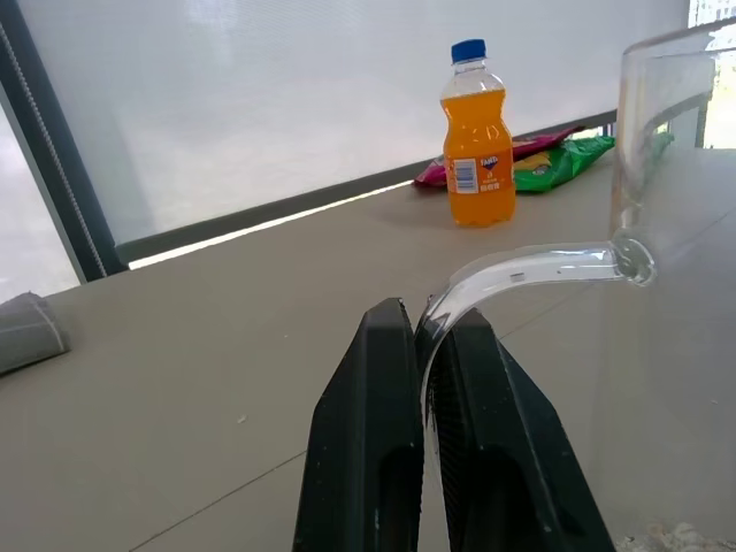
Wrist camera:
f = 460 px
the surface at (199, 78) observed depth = 638 millimeters.
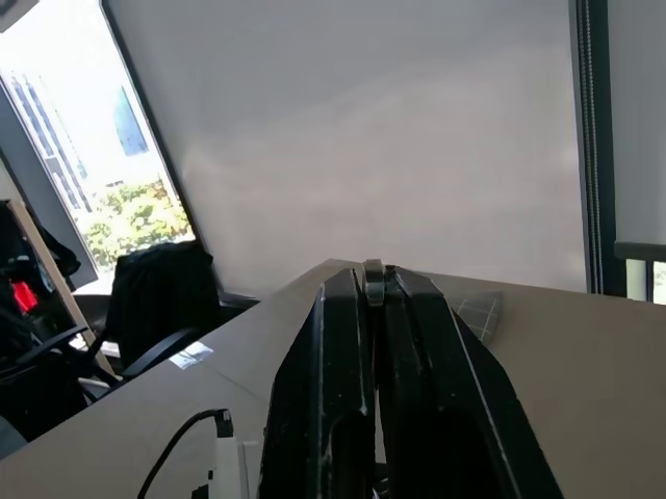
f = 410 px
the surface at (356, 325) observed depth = 72 millimeters.
